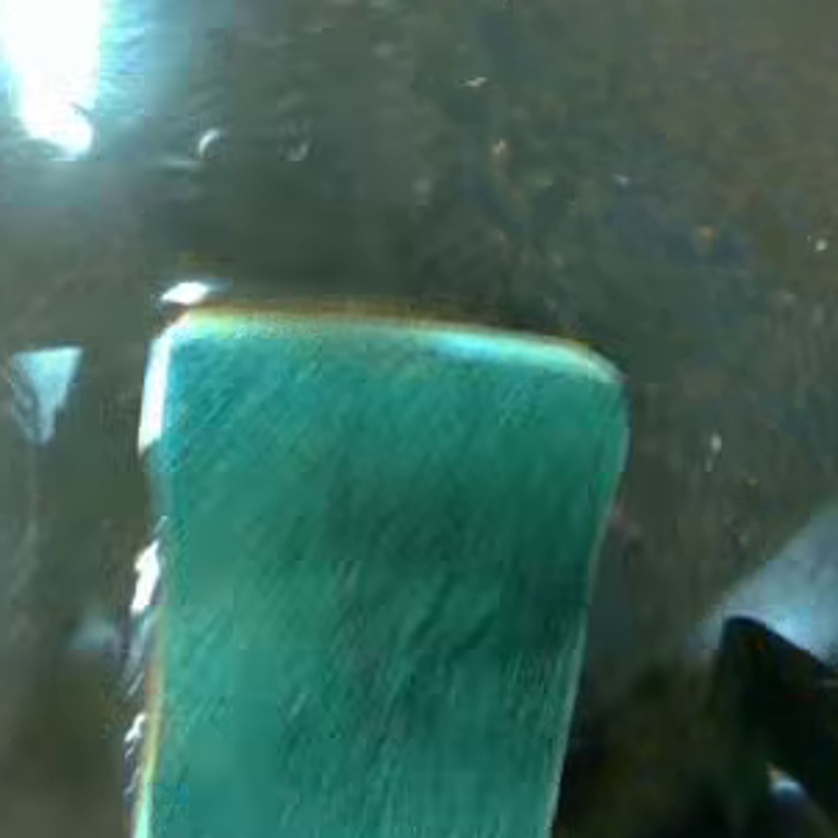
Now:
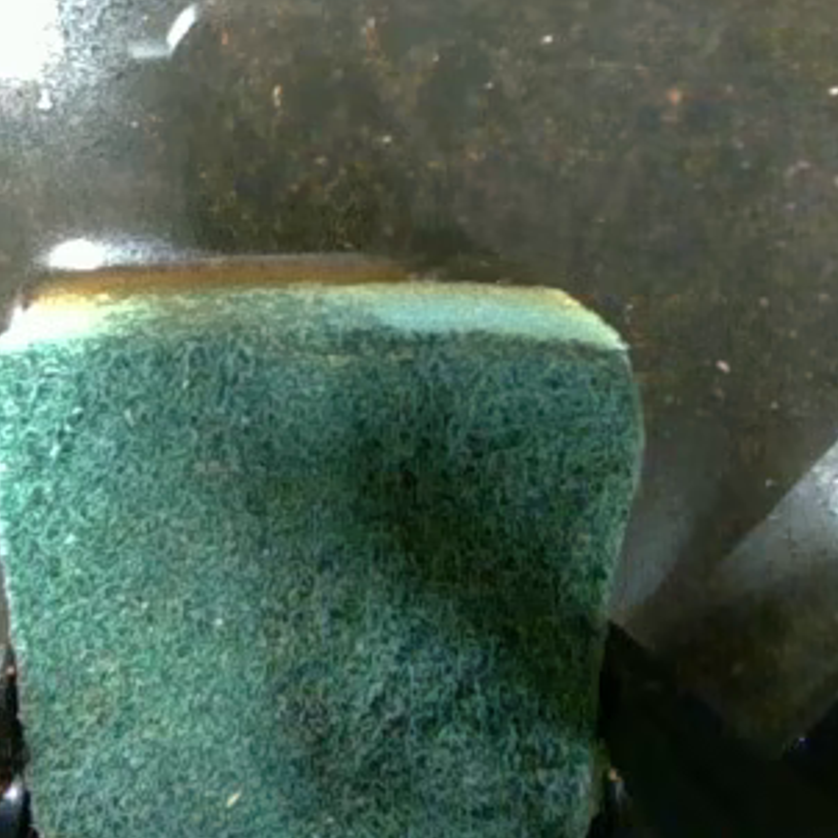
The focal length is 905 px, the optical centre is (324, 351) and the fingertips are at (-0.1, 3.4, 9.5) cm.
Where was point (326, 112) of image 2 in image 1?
[456, 207]
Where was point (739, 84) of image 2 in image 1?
[754, 232]
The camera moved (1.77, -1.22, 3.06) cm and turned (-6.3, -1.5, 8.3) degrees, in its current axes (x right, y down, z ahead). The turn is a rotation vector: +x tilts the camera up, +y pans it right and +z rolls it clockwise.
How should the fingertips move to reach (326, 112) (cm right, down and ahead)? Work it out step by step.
In image 1: (456, 207)
Lens distortion: small
With the camera's turn undone = (456, 207) rotated by (6.3, 1.5, -8.3) degrees = (454, 82)
Parallax in x = 454 - 326 = 128 px
Pixels from centre = 454 - 324 = 130 px
Depth = (focal length * move right - pixels from centre * move ahead) / parallax = (905 * 1.77 - 130 * 3.06) / 128 = (1601.85 - 397.8) / 128 = 1204.05 / 128 = 9.4 cm
Right of the camera = (x - centre x) * depth / focal length = (326 - 324) * 9.4 / 905 = 0.0 cm
Down from the camera = (y - centre y) * depth / focal length = (112 - 351) * 9.4 / 905 = -2.5 cm
From the fingertips = (right, down, depth) - fingertips = (0.0, -2.5, 9.4) - (-0.1, 3.4, 9.5) = (0.1, -5.9, -0.1) cm
Would the fingertips close on that exact spot? no
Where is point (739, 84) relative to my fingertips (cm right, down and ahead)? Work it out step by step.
In image 1: (754, 232)
Lens distortion: small
With the camera's turn undone = (754, 232) rotated by (6.3, 1.5, -8.3) degrees = (765, 61)
Parallax in x = 765 - 739 = 26 px
Pixels from centre = 765 - 324 = 441 px
Depth = (focal length * move right - pixels from centre * move ahead) / parallax = (905 * 1.77 - 441 * 3.06) / 26 = (1601.85 - 1349.46) / 26 = 252.39 / 26 = 9.7 cm
Right of the camera = (x - centre x) * depth / focal length = (739 - 324) * 9.7 / 905 = 4.4 cm
Down from the camera = (y - centre y) * depth / focal length = (84 - 351) * 9.7 / 905 = -2.9 cm
From the fingertips = (right, down, depth) - fingertips = (4.4, -2.9, 9.7) - (-0.1, 3.4, 9.5) = (4.5, -6.3, 0.2) cm
Would the fingertips close on that exact spot? no
